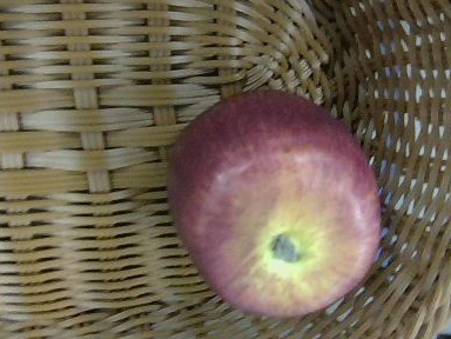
Does the apple fit in 4 in of space side to side?
A) Yes
B) No
-> A) Yes
How far into the scene is the apple, counting from the camera?
A) 11.7 in
B) 20.1 in
C) 4.0 in
D) 6.9 in
-> D) 6.9 in
